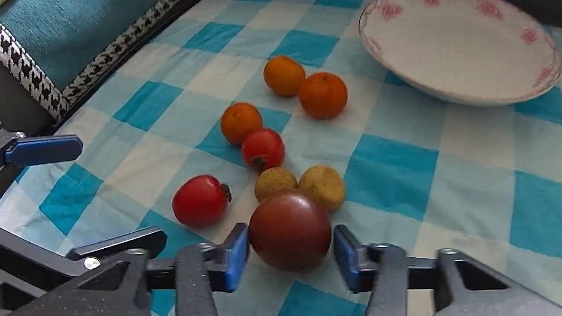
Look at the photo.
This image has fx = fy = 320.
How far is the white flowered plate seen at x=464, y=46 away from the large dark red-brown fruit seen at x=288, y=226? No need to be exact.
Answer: approximately 23 centimeters
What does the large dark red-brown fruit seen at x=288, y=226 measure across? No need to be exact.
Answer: approximately 4 centimeters
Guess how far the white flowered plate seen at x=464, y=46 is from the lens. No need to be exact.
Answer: approximately 24 centimeters
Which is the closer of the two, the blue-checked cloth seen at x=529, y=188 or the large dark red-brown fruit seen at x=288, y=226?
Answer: the large dark red-brown fruit
